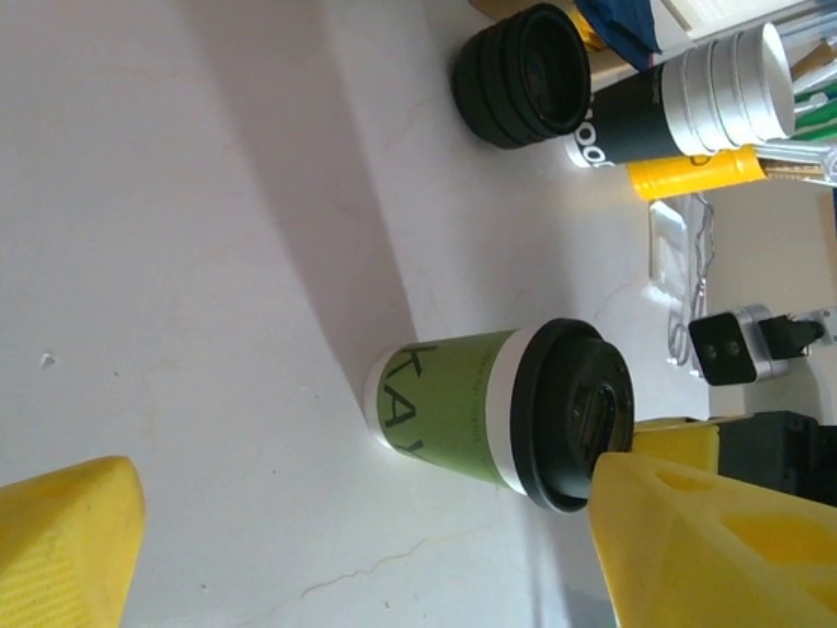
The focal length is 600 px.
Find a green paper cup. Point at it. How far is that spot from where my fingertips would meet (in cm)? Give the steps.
Where the fingertips would meet: pixel (365, 485), depth ≈ 9.4 cm
Green paper cup: pixel (516, 409), depth ≈ 25.3 cm
Ahead = object depth - fingertip depth = 25.3 - 9.4 = 15.9 cm
Right of the fingertips ≈ 6.7 cm
Down from the fingertips ≈ 2.7 cm
Straight-line distance = √(ahead² + right² + down²) = √(15.9² + 6.7² + 2.7²) = 17.5 cm
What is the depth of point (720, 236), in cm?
80.2
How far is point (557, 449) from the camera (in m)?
0.25
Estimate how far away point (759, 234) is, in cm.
76.8
